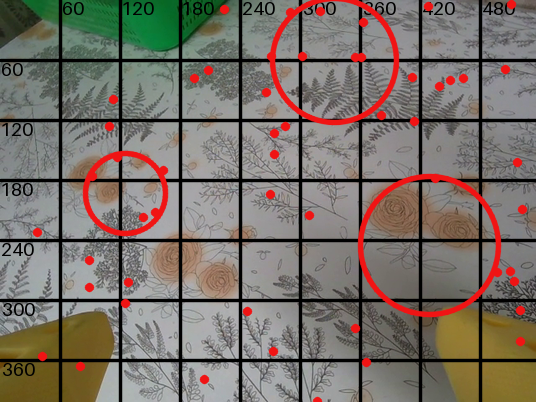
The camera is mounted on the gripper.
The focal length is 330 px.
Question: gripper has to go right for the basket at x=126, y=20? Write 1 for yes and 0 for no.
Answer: 0

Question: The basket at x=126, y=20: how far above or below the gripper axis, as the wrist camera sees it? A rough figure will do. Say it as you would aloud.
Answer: Up: four inches

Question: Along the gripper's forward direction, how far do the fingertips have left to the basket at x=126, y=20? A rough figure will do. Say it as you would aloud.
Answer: Fourteen inches

